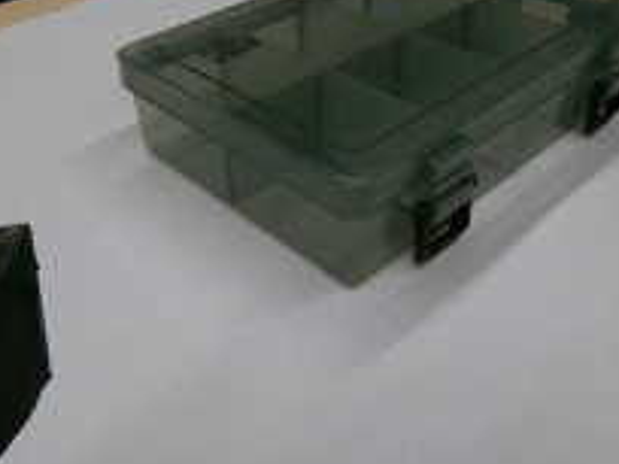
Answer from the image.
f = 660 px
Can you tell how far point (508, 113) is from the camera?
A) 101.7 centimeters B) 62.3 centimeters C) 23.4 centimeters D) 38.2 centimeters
C
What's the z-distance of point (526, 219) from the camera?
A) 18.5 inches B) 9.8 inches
B
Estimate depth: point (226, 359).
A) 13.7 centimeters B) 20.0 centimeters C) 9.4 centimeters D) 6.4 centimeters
B
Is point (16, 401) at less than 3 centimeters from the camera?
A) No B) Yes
A
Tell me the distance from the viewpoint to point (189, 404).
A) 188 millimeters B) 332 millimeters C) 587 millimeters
A
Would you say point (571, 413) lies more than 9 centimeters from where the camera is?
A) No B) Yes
B
